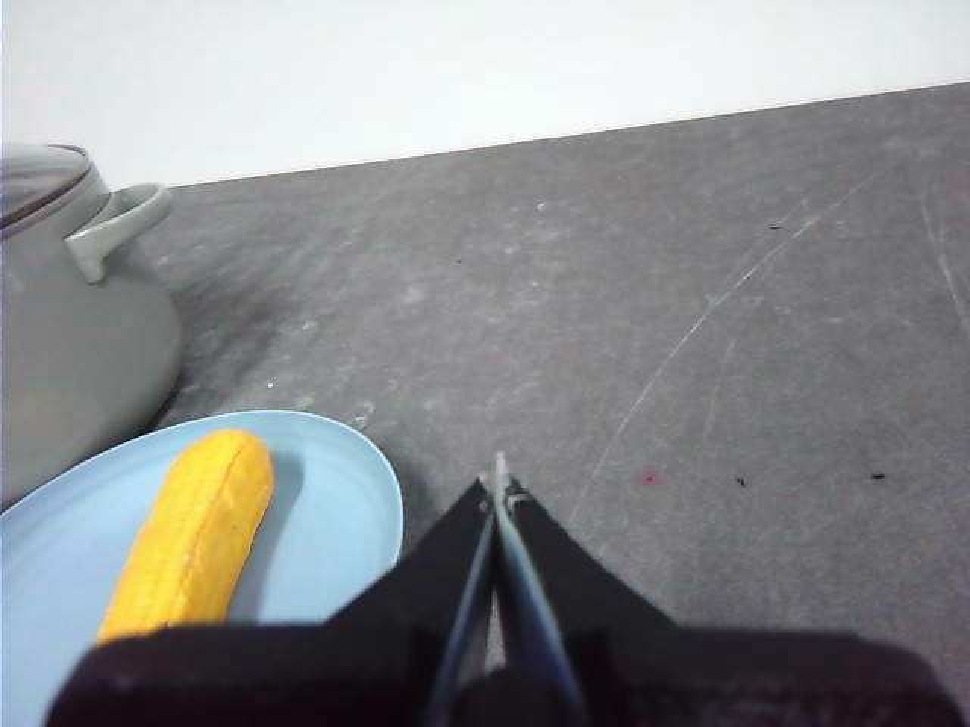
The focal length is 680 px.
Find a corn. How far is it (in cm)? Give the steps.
Location: (190, 552)
Edge pixels: (143, 526), (242, 565)
Apparent size = sqrt((242 - 143)^2 + (565 - 526)^2) = 106 px
Real size: about 4.0 cm
Distance from the camera = focal length * real size / apparent size = 680 * 4.0 / 106 = 25.7 cm
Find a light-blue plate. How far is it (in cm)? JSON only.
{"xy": [331, 529], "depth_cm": 29.7}
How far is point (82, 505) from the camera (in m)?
0.323
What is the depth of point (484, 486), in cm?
12.2
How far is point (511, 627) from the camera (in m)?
0.104
